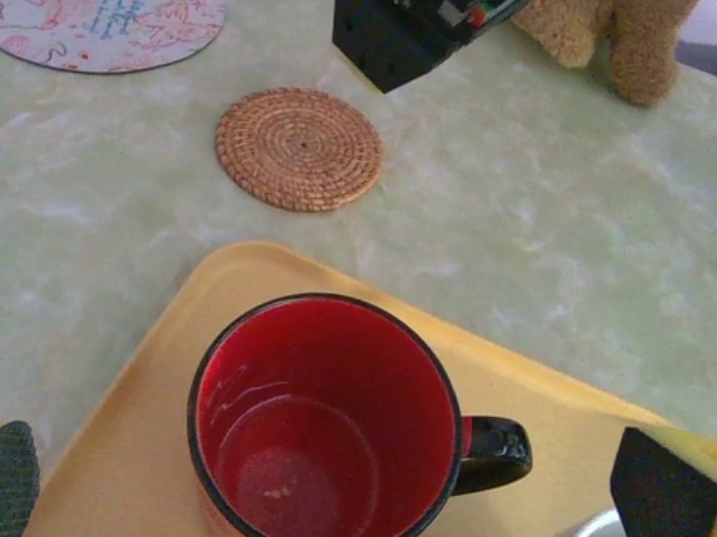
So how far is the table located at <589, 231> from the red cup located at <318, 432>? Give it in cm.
23 centimeters
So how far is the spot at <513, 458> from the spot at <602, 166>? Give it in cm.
29 centimeters
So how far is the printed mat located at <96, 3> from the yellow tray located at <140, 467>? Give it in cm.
34 centimeters
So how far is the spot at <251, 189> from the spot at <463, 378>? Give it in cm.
16 centimeters
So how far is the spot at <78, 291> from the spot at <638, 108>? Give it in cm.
43 centimeters
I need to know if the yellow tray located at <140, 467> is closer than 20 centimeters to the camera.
no
